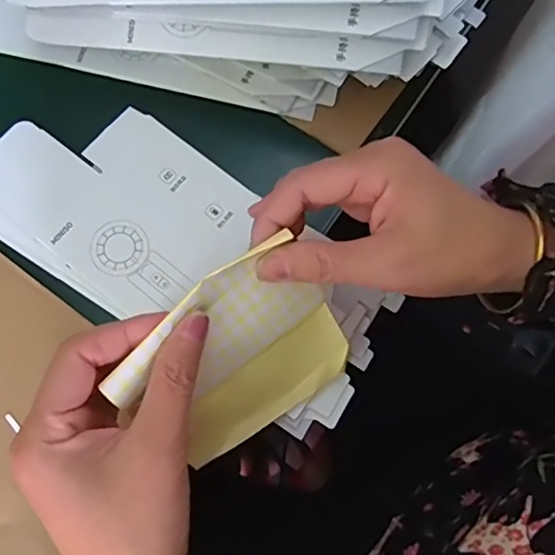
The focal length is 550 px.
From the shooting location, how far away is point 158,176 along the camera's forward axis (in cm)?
38.1

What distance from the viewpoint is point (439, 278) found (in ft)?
0.874

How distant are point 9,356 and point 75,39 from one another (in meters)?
0.227

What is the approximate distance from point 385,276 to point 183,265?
151 mm

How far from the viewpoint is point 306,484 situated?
57.4 cm

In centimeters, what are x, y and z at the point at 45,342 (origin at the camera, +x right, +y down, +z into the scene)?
(-15.2, 4.3, 35.2)

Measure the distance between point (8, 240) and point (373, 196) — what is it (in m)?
0.255

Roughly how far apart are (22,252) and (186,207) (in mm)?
117

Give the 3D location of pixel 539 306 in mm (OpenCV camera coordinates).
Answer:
(129, 14, 284)

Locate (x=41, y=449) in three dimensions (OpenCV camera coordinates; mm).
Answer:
(-98, 71, 226)

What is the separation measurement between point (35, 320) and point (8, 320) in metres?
0.019

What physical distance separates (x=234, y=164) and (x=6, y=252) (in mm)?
296

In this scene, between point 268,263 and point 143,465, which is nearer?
point 143,465

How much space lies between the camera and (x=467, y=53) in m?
0.813

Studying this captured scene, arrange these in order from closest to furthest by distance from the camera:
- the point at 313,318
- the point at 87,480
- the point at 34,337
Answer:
the point at 87,480 < the point at 313,318 < the point at 34,337

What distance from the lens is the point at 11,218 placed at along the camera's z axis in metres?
0.367

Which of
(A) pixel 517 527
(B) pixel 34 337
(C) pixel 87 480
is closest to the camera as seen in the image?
(C) pixel 87 480

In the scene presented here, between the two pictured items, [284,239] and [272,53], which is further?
[272,53]

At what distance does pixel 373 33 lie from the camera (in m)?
0.333

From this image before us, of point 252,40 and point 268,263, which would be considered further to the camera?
point 252,40

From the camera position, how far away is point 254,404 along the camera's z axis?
1.065ft

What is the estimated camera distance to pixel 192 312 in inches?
10.26

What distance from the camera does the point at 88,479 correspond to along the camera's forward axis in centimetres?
22.6
